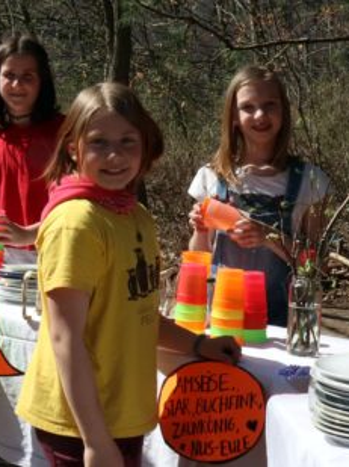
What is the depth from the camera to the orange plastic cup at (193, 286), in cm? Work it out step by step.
Edges: (192, 262), (192, 304)
Actual size parallel to the image plane ≈ 12.4 cm
Size in the image = 304 − 262 = 42 px
Focal length ≈ 950 px
Distance = focal length × actual size ÷ size in the image = 950 × 12.4 ÷ 42 = 280.5 cm
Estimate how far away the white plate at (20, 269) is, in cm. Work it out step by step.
Edges: (0, 268), (37, 268)
Actual size parallel to the image plane ≈ 12.8 cm
Size in the image = 37 − 0 = 37 px
Distance = focal length × actual size ÷ size in the image = 950 × 12.8 ÷ 37 = 328.6 cm
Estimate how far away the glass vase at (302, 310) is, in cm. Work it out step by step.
Edges: (306, 276), (303, 356)
Actual size parallel to the image plane ≈ 21.7 cm
Size in the image = √((306 − 303)² + (356 − 276)²) = 80 px
Distance = focal length × actual size ÷ size in the image = 950 × 21.7 ÷ 80 = 257.7 cm
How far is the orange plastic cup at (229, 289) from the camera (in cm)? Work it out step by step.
Edges: (227, 267), (227, 311)
Actual size parallel to the image plane ≈ 12.2 cm
Size in the image = 311 − 267 = 44 px
Distance = focal length × actual size ÷ size in the image = 950 × 12.2 ÷ 44 = 263.4 cm
